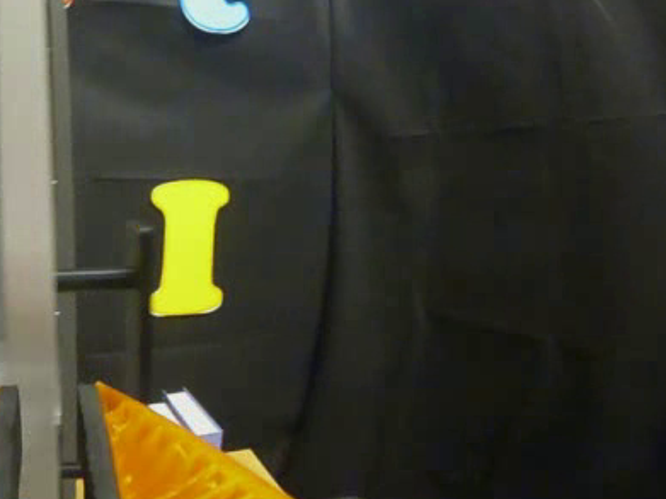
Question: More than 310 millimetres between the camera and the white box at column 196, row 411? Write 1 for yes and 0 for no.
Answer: 1

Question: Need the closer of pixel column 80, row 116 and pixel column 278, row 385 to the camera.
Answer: Pixel column 80, row 116

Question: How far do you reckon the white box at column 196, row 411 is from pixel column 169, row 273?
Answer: 444 millimetres

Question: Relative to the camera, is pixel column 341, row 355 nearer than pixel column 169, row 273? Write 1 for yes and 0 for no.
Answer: 0

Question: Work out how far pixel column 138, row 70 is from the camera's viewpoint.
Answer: 956 millimetres

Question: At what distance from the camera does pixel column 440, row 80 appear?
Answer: 1001 millimetres

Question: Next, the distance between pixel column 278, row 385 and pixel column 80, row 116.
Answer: 788 millimetres

